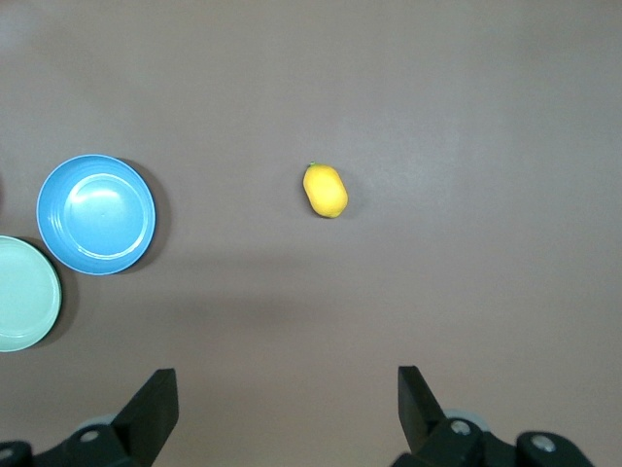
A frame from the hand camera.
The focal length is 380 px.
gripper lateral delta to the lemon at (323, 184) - 3 centimetres to the right
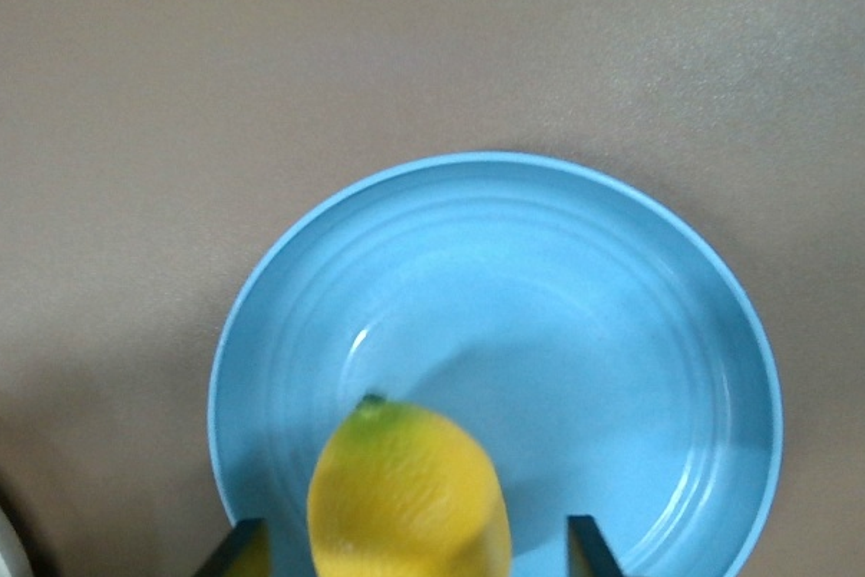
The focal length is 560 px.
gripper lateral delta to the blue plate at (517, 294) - 3 centimetres to the right
